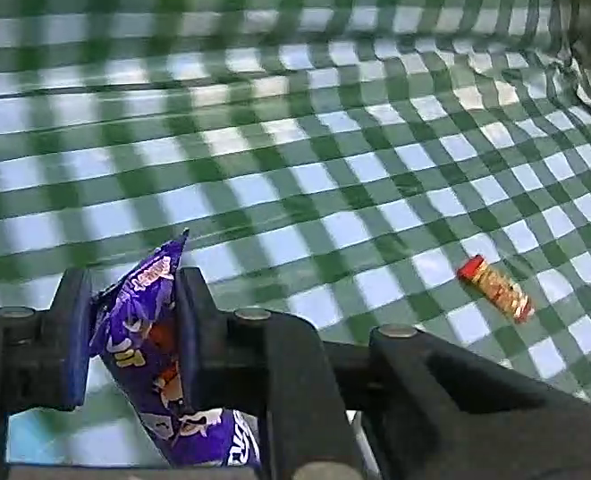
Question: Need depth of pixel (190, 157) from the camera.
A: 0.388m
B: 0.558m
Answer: B

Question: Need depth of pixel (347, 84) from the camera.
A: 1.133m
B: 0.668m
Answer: B

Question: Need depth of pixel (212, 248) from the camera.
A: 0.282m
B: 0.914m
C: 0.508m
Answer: C

